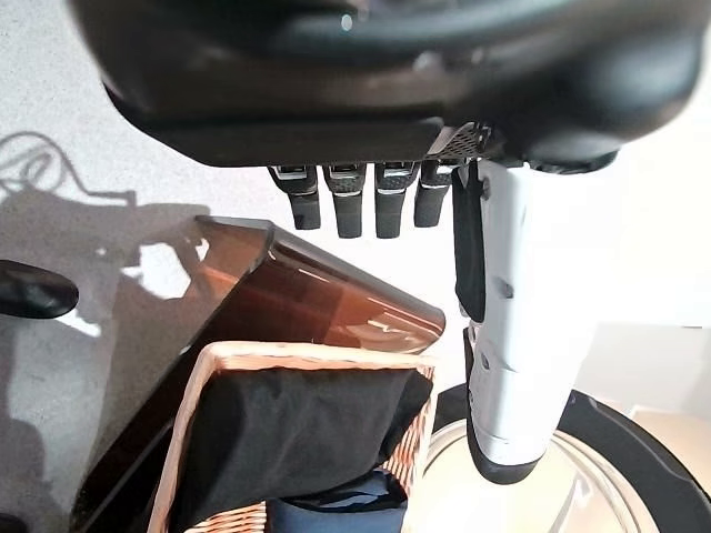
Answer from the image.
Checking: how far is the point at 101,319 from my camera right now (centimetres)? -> 50.5
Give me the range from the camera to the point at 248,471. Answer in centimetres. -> 24.7
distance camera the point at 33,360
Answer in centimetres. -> 46.4
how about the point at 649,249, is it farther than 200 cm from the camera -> no
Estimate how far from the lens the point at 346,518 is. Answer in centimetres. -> 30.3
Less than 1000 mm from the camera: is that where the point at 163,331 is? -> yes
